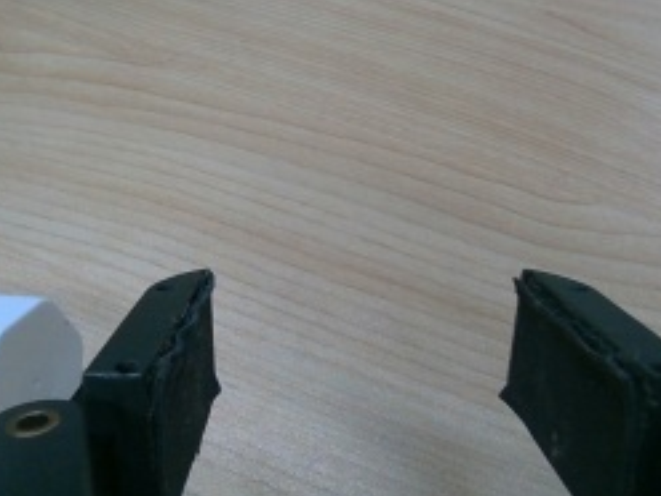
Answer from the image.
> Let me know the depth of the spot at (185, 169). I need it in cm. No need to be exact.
19 cm
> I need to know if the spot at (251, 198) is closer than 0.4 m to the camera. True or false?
true
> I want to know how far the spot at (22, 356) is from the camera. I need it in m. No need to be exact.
0.11 m
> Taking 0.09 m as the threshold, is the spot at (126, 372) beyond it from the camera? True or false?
false
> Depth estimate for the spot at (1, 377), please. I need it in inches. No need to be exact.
4 in
